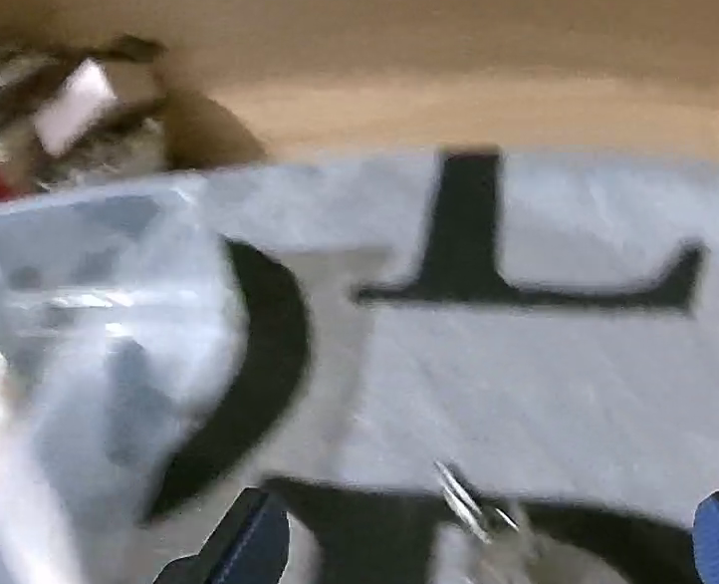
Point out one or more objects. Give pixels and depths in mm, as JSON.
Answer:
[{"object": "bin", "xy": [105, 279], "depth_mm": 311}]

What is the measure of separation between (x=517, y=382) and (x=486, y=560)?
81 mm

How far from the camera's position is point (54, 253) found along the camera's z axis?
304 millimetres

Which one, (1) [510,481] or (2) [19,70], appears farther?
(2) [19,70]

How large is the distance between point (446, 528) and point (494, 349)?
8.9 cm

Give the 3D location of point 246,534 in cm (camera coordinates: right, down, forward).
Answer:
(-2.0, 3.9, 9.5)

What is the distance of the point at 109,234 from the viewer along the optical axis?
29.0cm

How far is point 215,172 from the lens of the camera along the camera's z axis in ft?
1.390

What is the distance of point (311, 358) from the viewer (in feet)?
0.898

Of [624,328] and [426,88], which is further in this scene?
[426,88]

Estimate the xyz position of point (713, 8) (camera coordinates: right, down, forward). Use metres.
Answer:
(0.226, -0.199, 0.333)

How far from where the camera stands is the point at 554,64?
0.390 meters

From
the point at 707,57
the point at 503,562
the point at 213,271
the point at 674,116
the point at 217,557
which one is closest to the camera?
the point at 217,557

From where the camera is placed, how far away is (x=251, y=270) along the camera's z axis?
13.20 inches

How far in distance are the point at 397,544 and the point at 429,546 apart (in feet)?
0.035

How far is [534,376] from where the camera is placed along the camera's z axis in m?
0.240

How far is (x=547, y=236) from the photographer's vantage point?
313 millimetres

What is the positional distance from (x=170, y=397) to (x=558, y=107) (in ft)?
1.043
